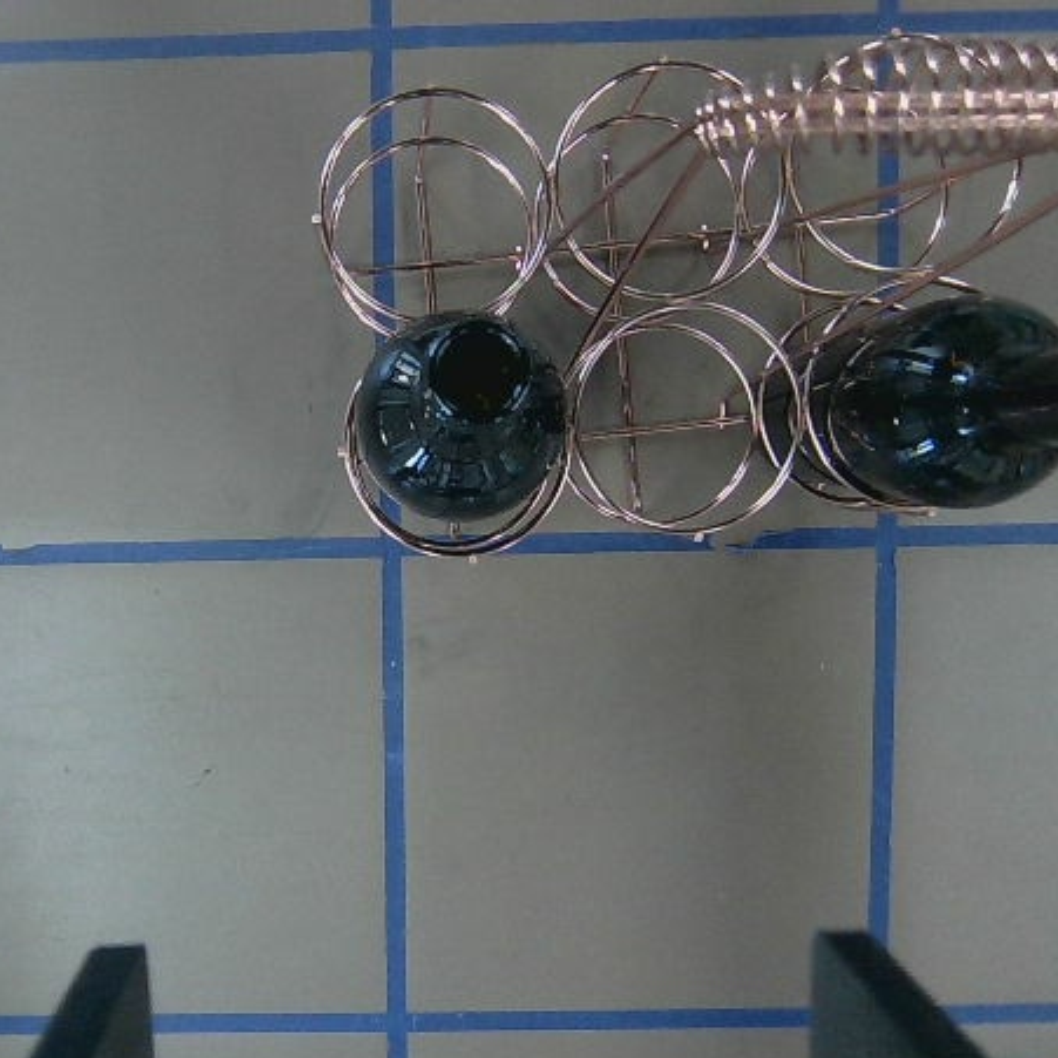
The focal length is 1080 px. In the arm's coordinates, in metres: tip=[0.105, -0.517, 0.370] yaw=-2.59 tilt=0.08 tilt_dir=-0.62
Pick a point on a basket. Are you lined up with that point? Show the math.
Basket: at (857, 104)
Where the gripper would land: (444, 667)
Gap right in the image: about 0.073 m
Gap up in the image: about 0.139 m
Image right, in the arm's axes = (cos(yaw), sin(yaw)) = (cos(-2.59), sin(-2.59)) = (-0.852, -0.524)
Image up, in the arm's axes = (-sin(yaw), cos(yaw)) = (0.524, -0.852)
Move = gap right * image right + gap up * image up = 0.073 * (-0.852, -0.524) + 0.139 * (0.524, -0.852) = (0.011, -0.157) m
Goal = tip + move = (0.105, -0.517) + (0.011, -0.157) = (0.116, -0.674) m
Length of the move = sqrt(0.011^2 + (-0.157)^2) = 0.157 m
Lined up (within 0.02 m)? 0.157 >= 0.02, so no
